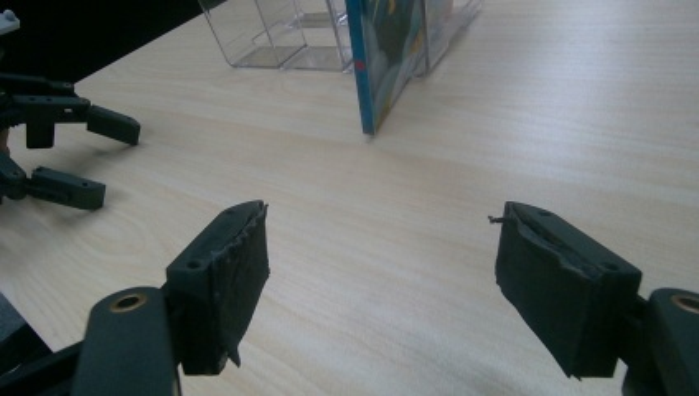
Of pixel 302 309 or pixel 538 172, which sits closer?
pixel 302 309

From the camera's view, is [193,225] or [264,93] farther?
[264,93]

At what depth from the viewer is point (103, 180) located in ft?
0.961

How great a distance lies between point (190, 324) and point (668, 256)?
180 mm

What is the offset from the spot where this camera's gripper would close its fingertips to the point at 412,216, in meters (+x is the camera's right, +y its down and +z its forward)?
(0.025, 0.004, 0.079)

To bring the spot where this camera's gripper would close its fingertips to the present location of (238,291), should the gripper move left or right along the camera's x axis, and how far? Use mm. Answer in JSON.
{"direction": "left", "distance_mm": 33}

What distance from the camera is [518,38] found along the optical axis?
302mm

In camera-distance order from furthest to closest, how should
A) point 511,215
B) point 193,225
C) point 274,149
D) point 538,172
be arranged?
point 274,149 > point 193,225 > point 538,172 > point 511,215

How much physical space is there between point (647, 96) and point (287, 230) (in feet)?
0.758

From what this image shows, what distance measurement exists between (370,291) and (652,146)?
0.168m

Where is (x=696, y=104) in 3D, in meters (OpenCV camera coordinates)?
(0.197, -0.053, 0.202)

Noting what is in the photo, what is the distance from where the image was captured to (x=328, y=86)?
318 millimetres

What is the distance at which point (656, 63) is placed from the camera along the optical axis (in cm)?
23.6

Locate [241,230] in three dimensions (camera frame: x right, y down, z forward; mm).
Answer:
(-25, 7, 82)

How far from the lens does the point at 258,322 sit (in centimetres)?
16.7

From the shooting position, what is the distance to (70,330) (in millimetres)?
189

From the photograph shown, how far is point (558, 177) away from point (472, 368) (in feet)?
0.371

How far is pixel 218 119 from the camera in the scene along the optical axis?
324mm

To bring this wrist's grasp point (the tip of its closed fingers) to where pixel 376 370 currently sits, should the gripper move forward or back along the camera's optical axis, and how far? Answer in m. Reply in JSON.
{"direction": "forward", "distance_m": 0.028}

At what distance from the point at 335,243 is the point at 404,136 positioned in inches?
3.75

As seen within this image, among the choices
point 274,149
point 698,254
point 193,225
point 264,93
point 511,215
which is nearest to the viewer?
point 511,215

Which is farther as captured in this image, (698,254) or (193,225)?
(193,225)

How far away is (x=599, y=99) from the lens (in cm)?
22.4

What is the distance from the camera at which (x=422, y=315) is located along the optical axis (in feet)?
0.498

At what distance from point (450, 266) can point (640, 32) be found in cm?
25.3

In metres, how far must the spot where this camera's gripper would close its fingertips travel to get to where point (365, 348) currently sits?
0.066

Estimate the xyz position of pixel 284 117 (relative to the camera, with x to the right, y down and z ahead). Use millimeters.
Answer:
(-53, -66, 298)
